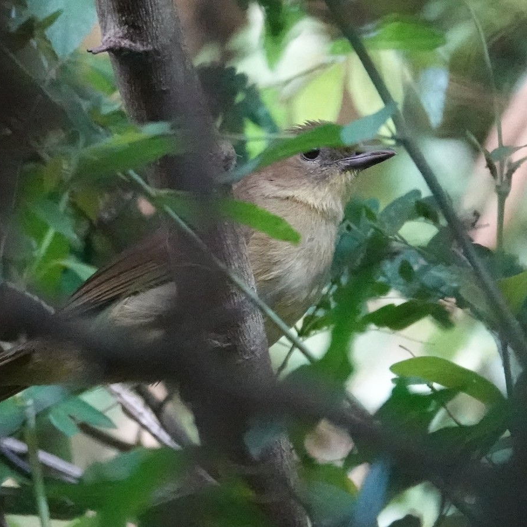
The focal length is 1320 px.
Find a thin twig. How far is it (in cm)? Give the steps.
Position in the image: (236, 281)
Endpoints: (129, 172), (368, 417)
Size in pixels = sqrt((368 - 129)**2 + (417 - 172)**2) = 342 px
Real size ~ 10.3 cm
Depth = focal length * real size / size in pixels = 1320 * 10.3 / 342 = 39.8 cm
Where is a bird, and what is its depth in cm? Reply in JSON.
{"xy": [154, 287], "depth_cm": 55.3}
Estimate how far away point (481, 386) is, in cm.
37.8
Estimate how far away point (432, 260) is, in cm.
45.2
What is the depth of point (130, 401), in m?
0.585
